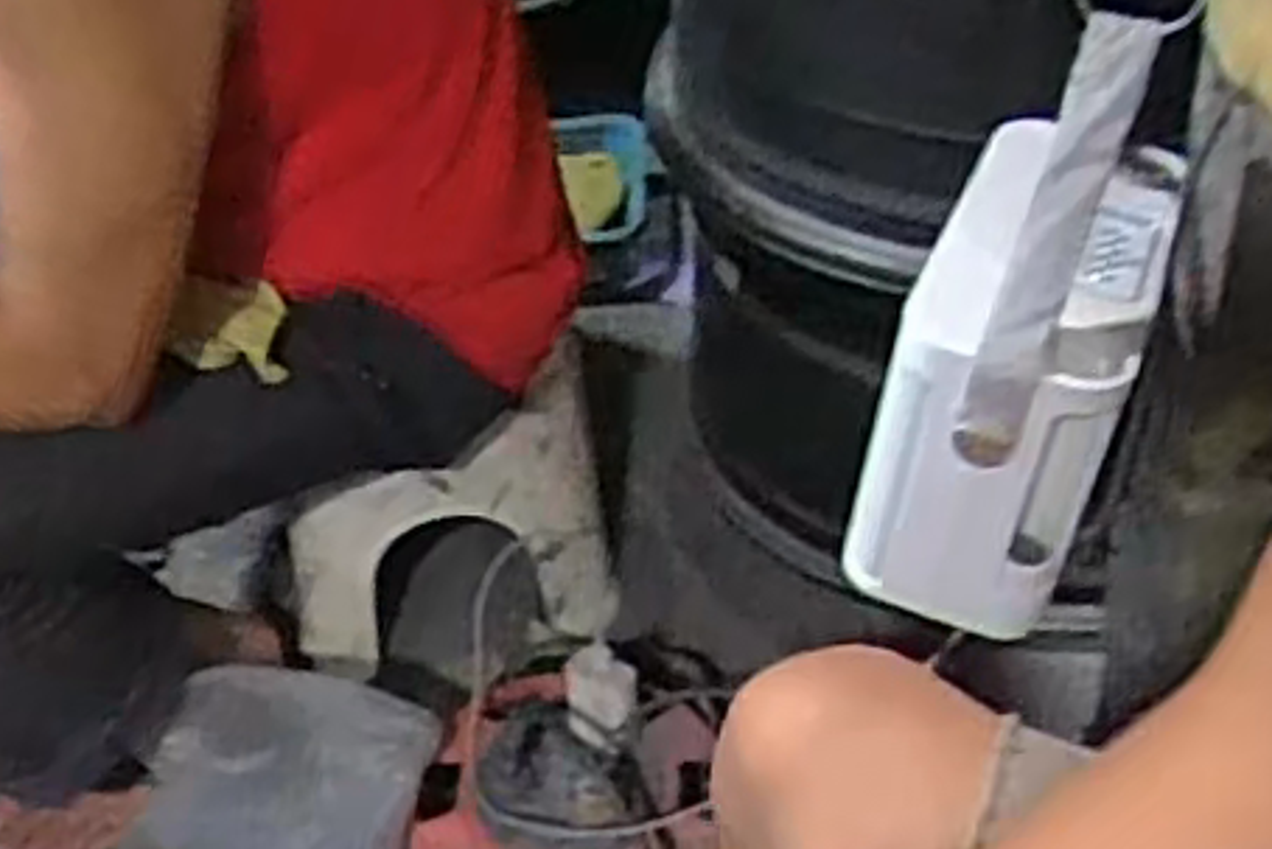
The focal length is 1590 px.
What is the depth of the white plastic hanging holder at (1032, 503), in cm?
76.7
